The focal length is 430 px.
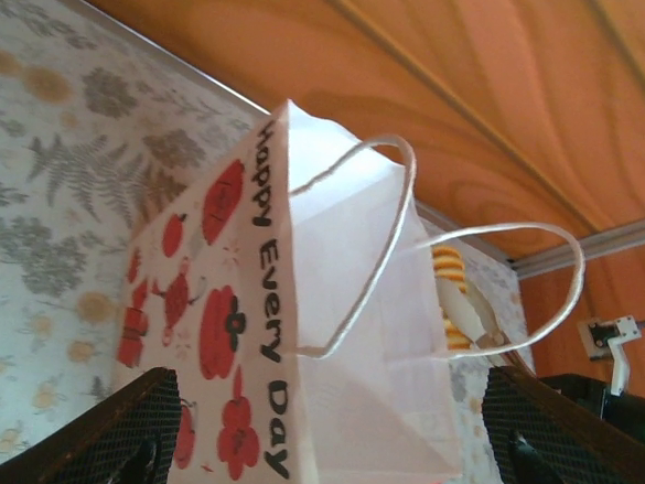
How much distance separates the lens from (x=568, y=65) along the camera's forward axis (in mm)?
572

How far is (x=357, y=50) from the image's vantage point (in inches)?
22.29

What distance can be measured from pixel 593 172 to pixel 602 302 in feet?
1.004

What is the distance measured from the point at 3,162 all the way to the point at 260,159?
279mm

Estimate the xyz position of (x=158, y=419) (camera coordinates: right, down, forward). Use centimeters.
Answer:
(-3.3, 3.5, 8.5)

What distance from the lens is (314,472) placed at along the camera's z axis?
0.178 m

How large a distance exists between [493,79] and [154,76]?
453 millimetres

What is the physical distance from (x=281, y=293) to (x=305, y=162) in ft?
0.351

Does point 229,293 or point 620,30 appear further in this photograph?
point 620,30

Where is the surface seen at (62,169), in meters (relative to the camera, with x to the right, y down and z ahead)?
(-0.249, -0.070, 0.410)

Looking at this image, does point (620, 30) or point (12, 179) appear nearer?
point (12, 179)

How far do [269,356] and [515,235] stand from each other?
34.65 inches

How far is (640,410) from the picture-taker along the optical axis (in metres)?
0.385

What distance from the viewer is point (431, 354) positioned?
0.936ft

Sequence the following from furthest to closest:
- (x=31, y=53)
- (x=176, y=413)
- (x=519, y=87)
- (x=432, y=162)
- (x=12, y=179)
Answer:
(x=432, y=162), (x=519, y=87), (x=31, y=53), (x=12, y=179), (x=176, y=413)

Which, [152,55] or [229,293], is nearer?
[229,293]

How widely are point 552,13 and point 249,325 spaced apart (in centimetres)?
53.0

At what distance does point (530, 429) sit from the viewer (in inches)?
2.94

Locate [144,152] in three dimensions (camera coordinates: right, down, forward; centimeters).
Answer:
(-19.6, -9.9, 47.5)

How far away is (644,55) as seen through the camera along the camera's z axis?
55.1 cm

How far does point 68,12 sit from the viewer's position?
0.469 metres

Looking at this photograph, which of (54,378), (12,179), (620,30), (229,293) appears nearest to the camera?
(229,293)

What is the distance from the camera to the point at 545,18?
1.689 ft
